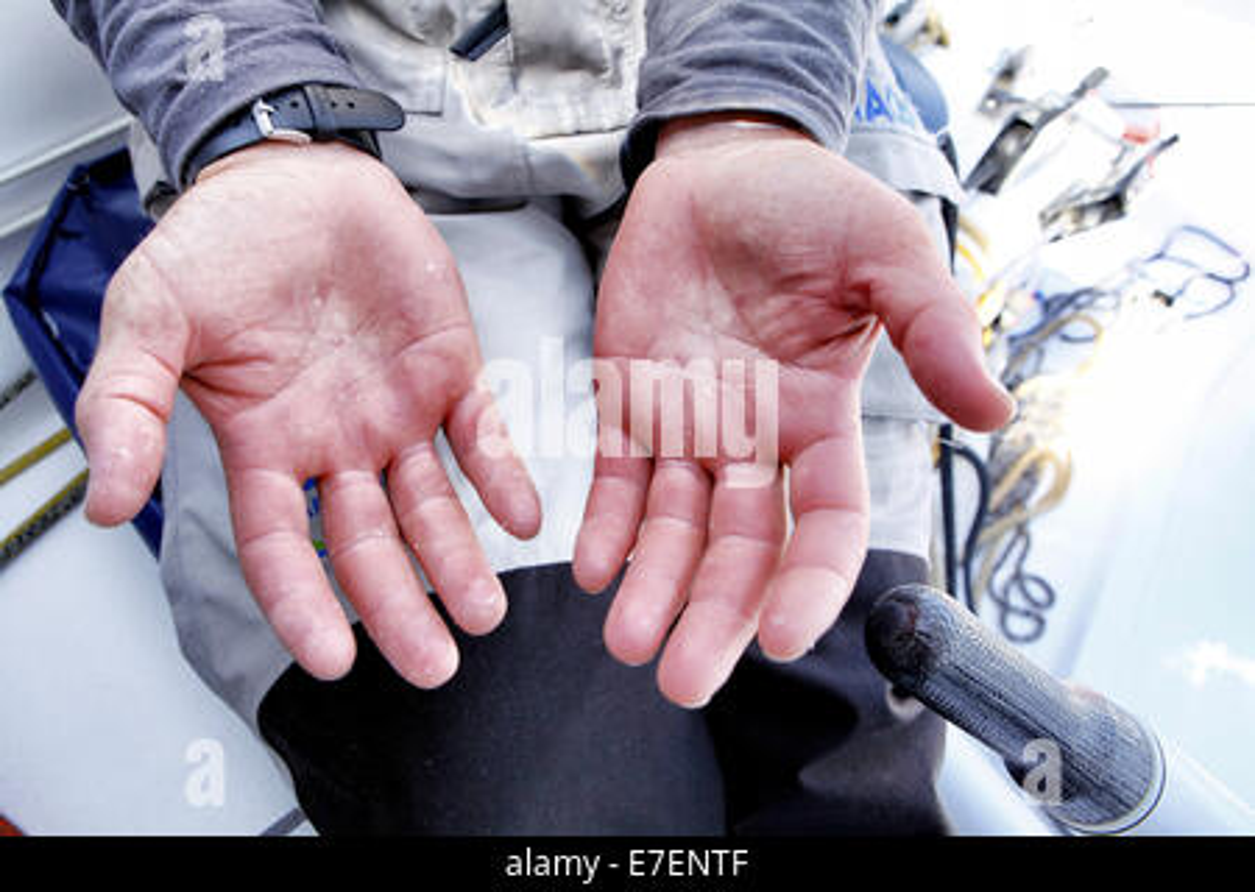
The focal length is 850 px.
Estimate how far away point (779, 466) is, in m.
0.279
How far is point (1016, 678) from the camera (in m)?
0.242
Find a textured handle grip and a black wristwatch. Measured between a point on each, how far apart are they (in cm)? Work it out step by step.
Textured handle grip: pixel (1016, 709), depth ≈ 24.0 cm
Black wristwatch: pixel (302, 121), depth ≈ 30.2 cm
Gap in the image plane ≈ 29.5 cm
Depth gap = 30.2 - 24.0 = 6.2 cm
Straight-line distance = sqrt(gap in the image plane^2 + depth gap^2) = sqrt(29.5^2 + 6.2^2) = 30.1 cm
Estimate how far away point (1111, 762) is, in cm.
24.2
